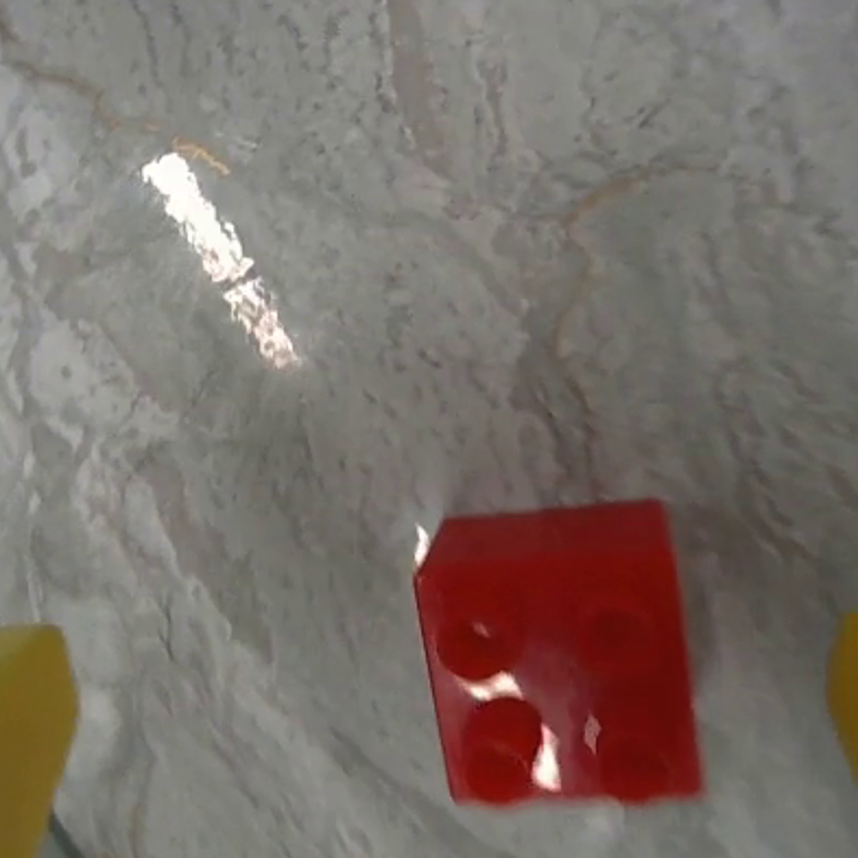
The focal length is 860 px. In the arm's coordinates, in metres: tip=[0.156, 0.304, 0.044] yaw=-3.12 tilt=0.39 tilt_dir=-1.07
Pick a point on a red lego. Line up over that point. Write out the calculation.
Red lego: at (553, 629)
Spot straight below the gripper: (466, 619)
Error right in the picture ≈ 0.011 m
Error up in the picture ≈ -0.001 m
Picture right, in the arm's axes = (cos(yaw), sin(yaw)) = (cos(-3.12), sin(-3.12)) = (-1.000, -0.022)
Picture up, in the arm's axes = (-sin(yaw), cos(yaw)) = (0.022, -1.000)
Move = error right * picture right + error up * picture up = 0.011 * (-1.000, -0.022) + (-0.001) * (0.022, -1.000) = (-0.011, 0.001) m
Target = tip + move = (0.156, 0.304) + (-0.011, 0.001) = (0.145, 0.305) m
Distance to move = sqrt((-0.011)^2 + 0.001^2) = 0.011 m
Lined up before the move (within 0.02 m)? 0.011 < 0.02, so yes
